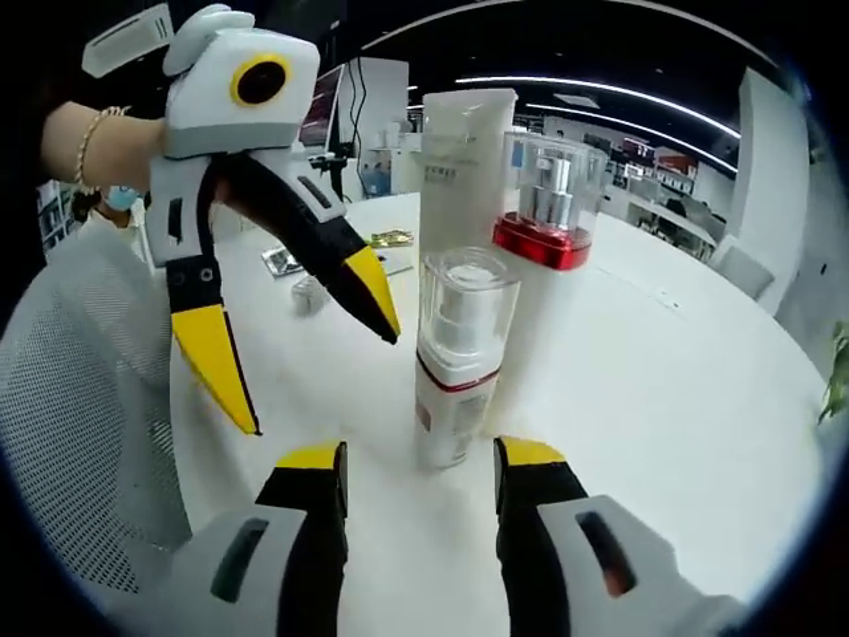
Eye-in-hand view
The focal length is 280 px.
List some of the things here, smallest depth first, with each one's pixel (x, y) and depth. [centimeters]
1. small clear bottle: [468, 296]; 8.3 cm
2. red and clear pump bottle: [547, 242]; 9.5 cm
3. white squeeze tube: [462, 193]; 12.6 cm
4. gold foil packet: [391, 238]; 44.3 cm
5. computer monitor: [316, 130]; 58.6 cm

